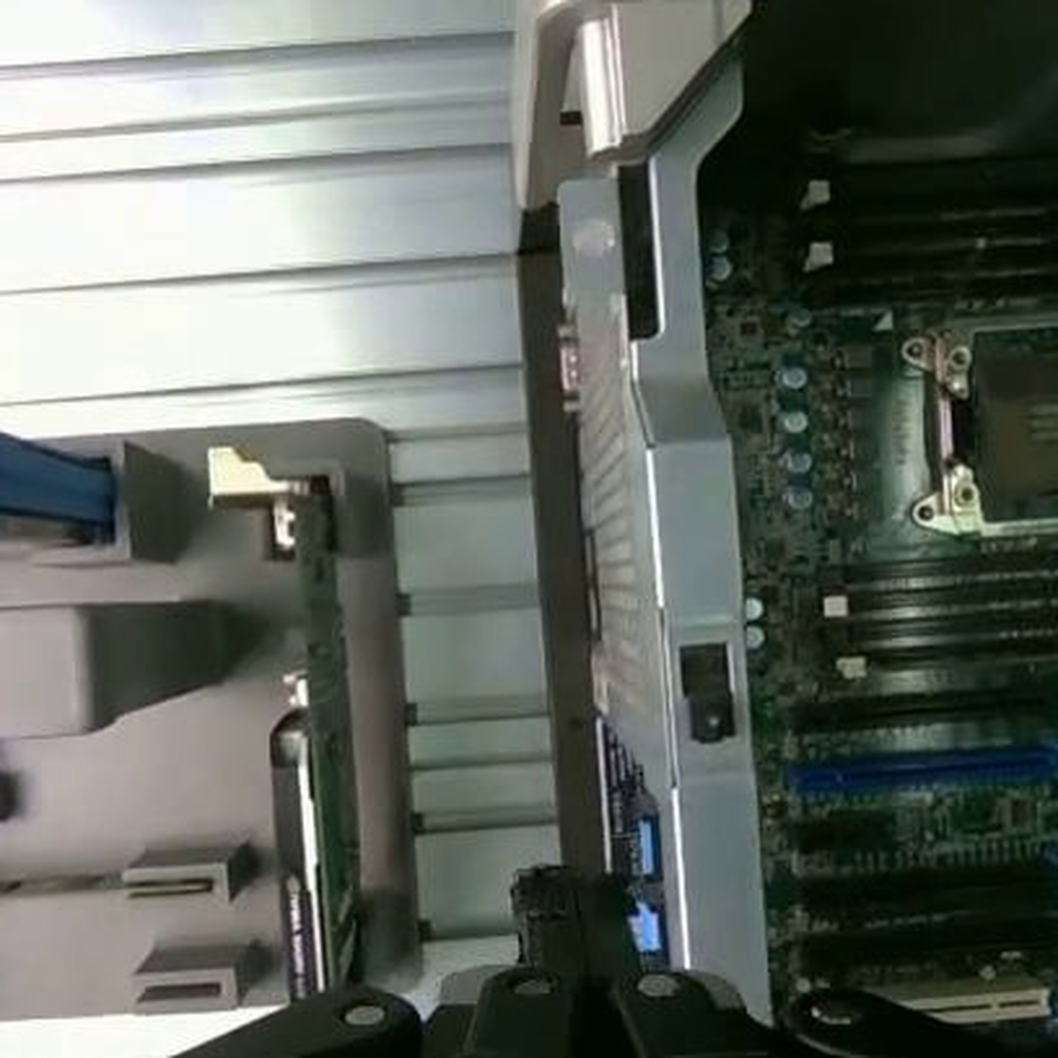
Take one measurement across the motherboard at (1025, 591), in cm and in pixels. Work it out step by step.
Physical span ≈ 30.3 cm
Endpoints: (1024, 158), (1028, 1029)
Apparent span = √((1028 - 1024)² + (1029 - 158)²) = 871 px
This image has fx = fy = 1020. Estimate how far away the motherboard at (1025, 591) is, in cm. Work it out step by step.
Depth = focal length · physical span / apparent span = 1020 · 30.3 / 871 = 35.5 cm
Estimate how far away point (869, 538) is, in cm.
35.3
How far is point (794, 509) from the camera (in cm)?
34.7
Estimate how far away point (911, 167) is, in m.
0.35
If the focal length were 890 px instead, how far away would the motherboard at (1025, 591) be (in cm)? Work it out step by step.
Depth = focal length · physical span / apparent span = 890 · 30.3 / 871 = 31.0 cm
